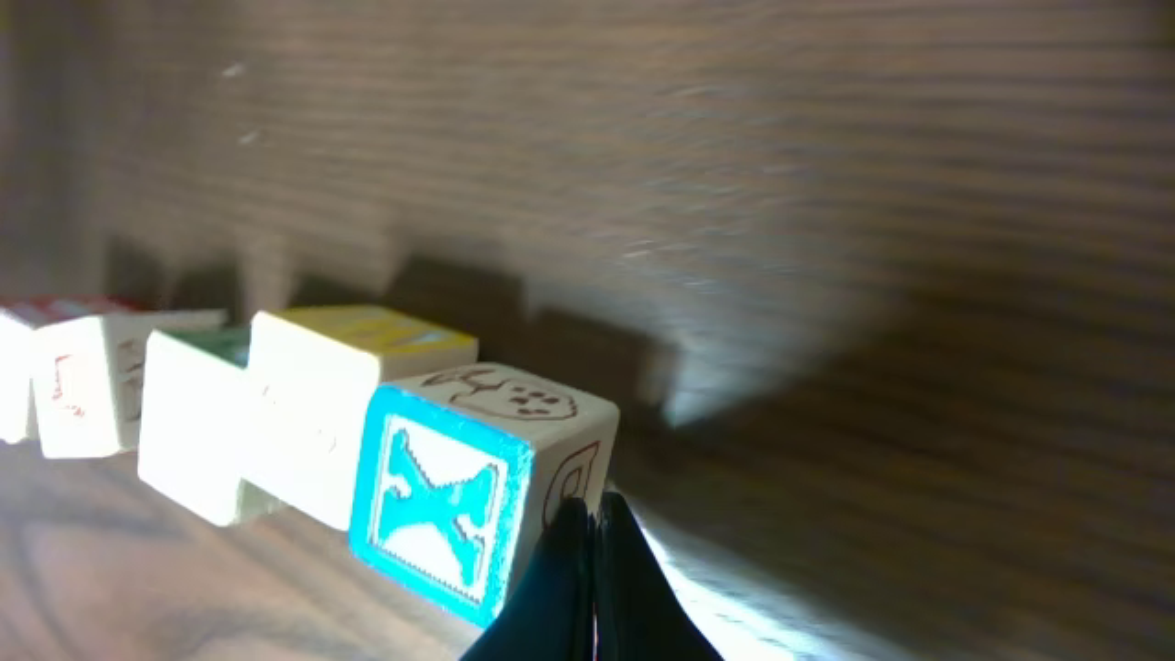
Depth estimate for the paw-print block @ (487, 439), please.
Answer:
Depth: 3.2 inches.
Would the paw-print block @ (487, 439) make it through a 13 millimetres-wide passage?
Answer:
No.
